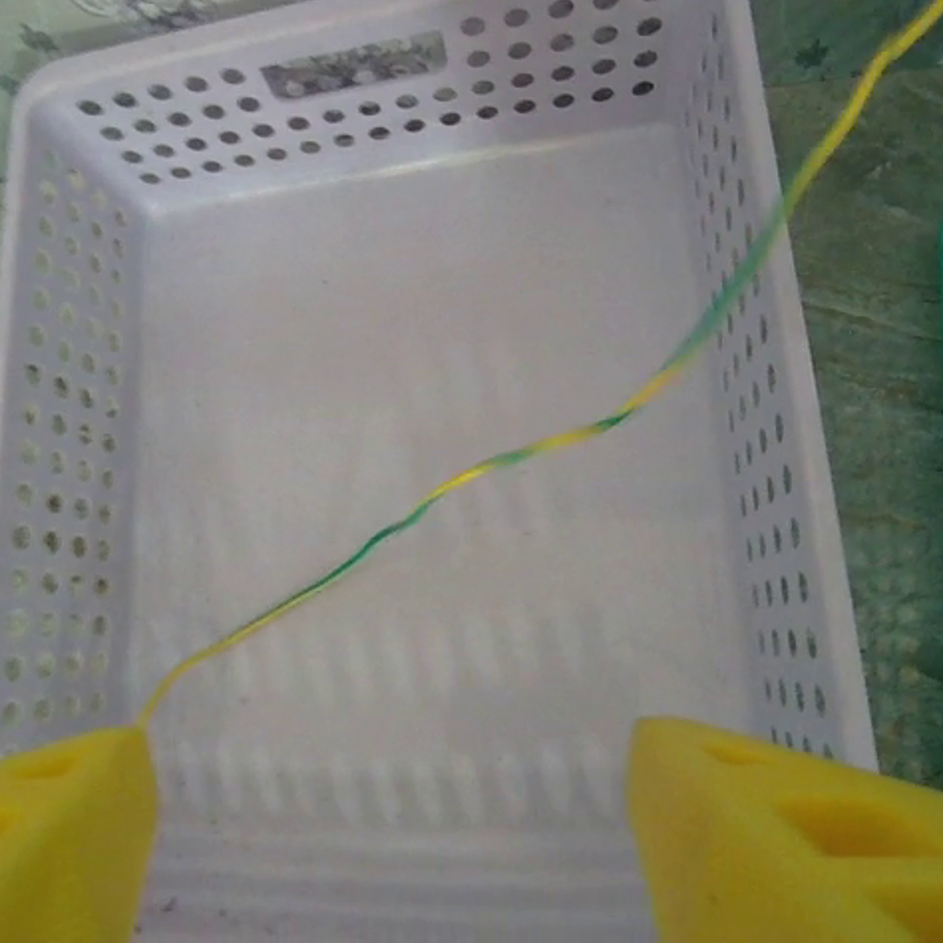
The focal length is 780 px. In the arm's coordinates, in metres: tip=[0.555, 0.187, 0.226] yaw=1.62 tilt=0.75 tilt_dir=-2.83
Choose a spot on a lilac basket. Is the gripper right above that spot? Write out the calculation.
Lilac basket: at (82, 444)
Where the gripper would land: (521, 711)
Gap right in the image ≈ -0.158 m
Gap up in the image ≈ 0.102 m
Image right, in the arm's axes = (cos(yaw), sin(yaw)) = (cos(1.62), sin(1.62)) = (-0.049, 0.999)
Image up, in the arm's axes = (-sin(yaw), cos(yaw)) = (-0.999, -0.049)
Move = gap right · image right + gap up · image up = -0.158 · (-0.049, 0.999) + 0.102 · (-0.999, -0.049) = (-0.094, -0.163) m
Target = tip + move = (0.555, 0.187) + (-0.094, -0.163) = (0.461, 0.024) m
Distance to move = √((-0.094)² + (-0.163)²) = 0.188 m
Lined up (within 0.02 m)? 0.188 ≥ 0.02, so no
